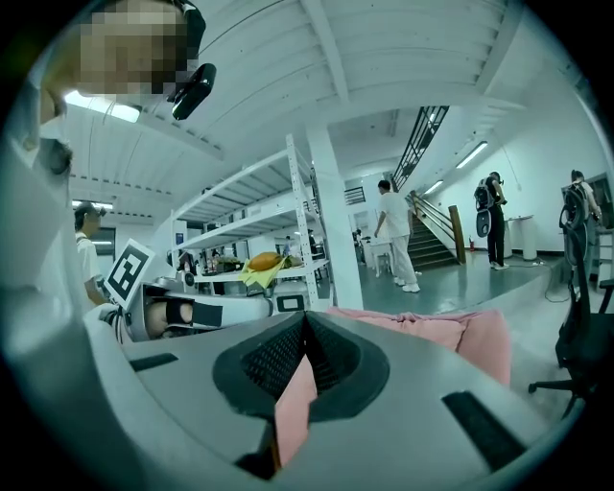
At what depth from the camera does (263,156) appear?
2236mm

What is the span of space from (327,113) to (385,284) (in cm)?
284.9

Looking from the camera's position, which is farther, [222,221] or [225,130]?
[222,221]

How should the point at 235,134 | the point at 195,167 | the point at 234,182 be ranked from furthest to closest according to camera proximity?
the point at 195,167 > the point at 235,134 > the point at 234,182

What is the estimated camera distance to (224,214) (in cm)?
188.5

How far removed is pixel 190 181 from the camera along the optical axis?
226.2 cm

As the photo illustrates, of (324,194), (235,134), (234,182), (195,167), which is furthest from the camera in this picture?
(195,167)

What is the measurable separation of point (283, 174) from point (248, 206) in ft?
2.670

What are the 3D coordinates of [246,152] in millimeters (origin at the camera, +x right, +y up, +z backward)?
(-1004, 1499, -2064)

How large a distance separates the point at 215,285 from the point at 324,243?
1945 mm

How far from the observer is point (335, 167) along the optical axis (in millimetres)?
1322

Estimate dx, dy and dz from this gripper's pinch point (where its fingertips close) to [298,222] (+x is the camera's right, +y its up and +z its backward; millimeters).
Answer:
(-44, 187, -776)

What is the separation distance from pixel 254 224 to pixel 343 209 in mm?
787

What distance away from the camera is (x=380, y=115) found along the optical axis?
2273 mm

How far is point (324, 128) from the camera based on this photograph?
1.377m

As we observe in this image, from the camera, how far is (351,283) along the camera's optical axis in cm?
124.8

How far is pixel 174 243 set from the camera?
5.162ft

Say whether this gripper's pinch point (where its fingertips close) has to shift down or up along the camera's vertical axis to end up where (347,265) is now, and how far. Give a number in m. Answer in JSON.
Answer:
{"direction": "down", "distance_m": 0.137}

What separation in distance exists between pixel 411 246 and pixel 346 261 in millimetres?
3013

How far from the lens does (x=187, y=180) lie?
2.210 m

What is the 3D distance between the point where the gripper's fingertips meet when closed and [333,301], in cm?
128.3

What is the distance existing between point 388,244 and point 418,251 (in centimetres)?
87.2

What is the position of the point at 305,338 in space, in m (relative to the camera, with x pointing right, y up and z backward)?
(-0.001, -0.069, -0.096)

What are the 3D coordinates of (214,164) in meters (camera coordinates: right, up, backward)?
(-1.586, 1.361, -2.062)

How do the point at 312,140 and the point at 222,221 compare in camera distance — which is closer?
the point at 312,140

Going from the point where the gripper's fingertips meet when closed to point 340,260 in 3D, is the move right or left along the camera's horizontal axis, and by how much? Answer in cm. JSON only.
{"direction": "right", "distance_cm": 30.0}

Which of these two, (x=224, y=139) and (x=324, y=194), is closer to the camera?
(x=324, y=194)
